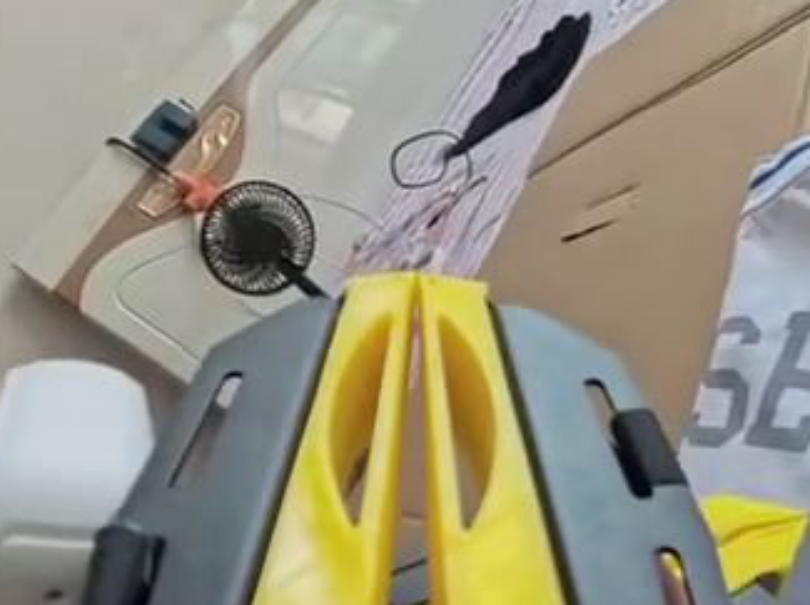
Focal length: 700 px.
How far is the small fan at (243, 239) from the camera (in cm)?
147.3
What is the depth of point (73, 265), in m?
1.69
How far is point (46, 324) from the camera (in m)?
1.74
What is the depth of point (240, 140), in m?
1.92
